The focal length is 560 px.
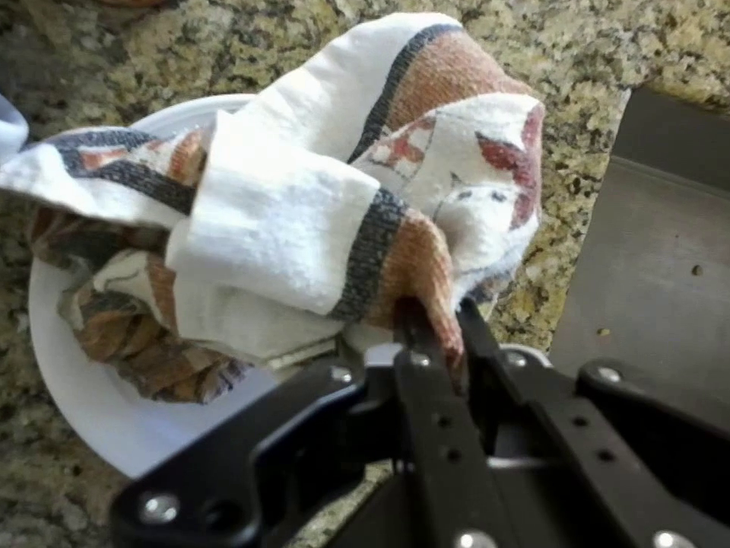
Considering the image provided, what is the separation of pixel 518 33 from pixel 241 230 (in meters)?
0.19

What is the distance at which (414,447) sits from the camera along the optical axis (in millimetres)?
91

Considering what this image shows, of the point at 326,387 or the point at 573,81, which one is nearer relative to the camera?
the point at 326,387

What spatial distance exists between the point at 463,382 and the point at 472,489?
62 millimetres

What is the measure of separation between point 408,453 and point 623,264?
44.7 cm

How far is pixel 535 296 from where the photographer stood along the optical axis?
0.29 metres

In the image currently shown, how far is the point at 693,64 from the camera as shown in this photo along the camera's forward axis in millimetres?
292

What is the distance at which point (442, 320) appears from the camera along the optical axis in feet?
0.46

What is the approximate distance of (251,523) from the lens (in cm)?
8.5

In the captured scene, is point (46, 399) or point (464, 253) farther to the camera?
point (46, 399)

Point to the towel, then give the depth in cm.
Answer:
[289, 229], 14.5 cm

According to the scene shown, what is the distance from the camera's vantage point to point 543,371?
125mm

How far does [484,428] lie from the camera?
13.1cm

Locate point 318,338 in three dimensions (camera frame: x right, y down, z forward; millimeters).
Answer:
(-13, 18, 157)

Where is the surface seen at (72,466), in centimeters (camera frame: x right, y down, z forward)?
(-13.6, 9.0, 25.1)

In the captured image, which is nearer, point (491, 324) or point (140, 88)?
point (140, 88)

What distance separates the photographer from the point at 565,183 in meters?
0.29

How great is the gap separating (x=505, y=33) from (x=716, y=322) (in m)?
0.38
